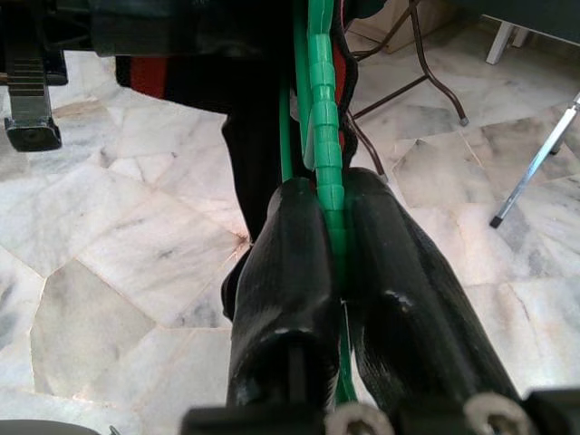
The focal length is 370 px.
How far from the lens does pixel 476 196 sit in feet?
3.649

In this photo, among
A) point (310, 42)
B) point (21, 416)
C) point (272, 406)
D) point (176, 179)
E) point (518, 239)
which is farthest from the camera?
point (176, 179)

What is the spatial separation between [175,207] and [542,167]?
1175mm

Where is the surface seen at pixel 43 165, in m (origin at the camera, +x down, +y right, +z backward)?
(-0.165, -0.843, -1.242)

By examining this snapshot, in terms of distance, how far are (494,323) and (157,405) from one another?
2.544 ft

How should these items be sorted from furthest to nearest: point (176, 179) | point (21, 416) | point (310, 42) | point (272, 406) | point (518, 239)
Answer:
point (176, 179) → point (518, 239) → point (21, 416) → point (310, 42) → point (272, 406)

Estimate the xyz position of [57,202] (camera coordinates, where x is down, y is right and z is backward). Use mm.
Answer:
(-35, -725, -1136)

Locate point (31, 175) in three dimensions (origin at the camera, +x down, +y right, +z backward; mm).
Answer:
(-128, -864, -1215)

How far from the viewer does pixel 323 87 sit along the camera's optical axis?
8.1cm

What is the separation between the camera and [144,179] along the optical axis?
46.83 inches

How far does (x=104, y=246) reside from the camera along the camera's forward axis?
1.029 meters

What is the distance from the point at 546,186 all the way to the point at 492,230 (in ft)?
0.915

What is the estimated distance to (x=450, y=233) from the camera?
1.025 metres

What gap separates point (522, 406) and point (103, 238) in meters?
1.139

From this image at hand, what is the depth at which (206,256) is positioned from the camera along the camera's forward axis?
1.000 meters

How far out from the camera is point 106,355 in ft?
2.754

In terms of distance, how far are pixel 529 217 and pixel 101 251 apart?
1219 mm

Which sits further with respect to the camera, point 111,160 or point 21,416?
point 111,160

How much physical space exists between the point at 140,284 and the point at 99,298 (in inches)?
4.07

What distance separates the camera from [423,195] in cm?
111.9

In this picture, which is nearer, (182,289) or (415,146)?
(182,289)

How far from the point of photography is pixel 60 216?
3.615 feet

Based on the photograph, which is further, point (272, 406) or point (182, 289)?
point (182, 289)
